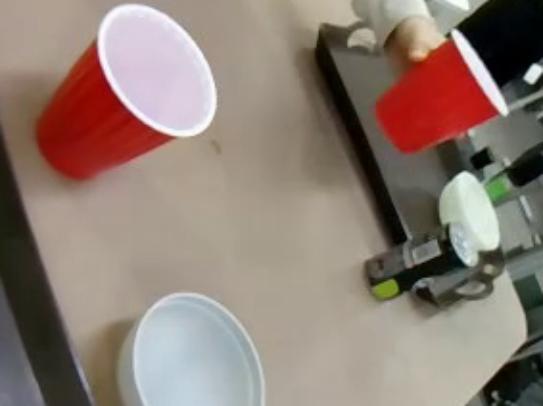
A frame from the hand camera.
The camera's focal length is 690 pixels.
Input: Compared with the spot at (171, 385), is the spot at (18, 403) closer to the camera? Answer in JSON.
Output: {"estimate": true}
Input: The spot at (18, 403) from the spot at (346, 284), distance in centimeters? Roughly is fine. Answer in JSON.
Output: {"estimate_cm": 39}
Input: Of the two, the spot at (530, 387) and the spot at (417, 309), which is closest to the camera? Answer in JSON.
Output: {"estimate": "spot at (417, 309)"}
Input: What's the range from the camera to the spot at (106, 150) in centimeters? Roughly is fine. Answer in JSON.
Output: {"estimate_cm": 44}
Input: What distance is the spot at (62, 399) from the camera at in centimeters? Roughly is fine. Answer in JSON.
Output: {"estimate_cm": 39}
